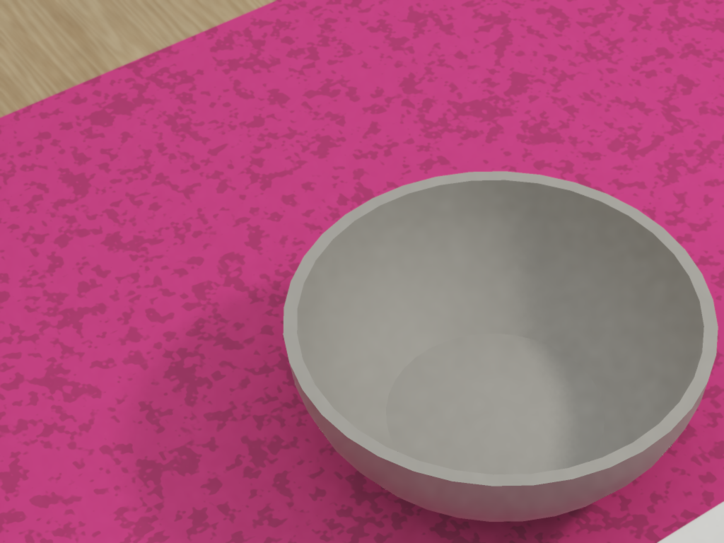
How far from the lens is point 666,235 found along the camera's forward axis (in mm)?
477

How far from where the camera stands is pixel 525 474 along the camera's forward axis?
42.8 cm

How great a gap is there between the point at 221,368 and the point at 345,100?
102mm

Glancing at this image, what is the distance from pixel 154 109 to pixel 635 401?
164mm

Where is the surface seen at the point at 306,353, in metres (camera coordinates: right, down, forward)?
(-0.012, 0.018, 0.465)

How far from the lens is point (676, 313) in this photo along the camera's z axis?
1.556 ft

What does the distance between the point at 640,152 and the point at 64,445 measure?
17.2cm

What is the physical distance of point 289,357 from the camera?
452 millimetres

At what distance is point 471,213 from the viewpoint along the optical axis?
49.6 cm

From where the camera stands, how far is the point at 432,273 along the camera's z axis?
1.635 feet

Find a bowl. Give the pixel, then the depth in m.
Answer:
[499, 343], 0.497 m

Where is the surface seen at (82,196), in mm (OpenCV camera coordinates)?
(-72, -19, 541)

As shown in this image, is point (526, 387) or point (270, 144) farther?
point (270, 144)

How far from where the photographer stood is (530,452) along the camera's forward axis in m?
0.47

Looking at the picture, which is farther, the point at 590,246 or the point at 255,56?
the point at 255,56

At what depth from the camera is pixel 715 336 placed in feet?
1.49

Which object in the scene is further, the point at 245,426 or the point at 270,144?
the point at 270,144
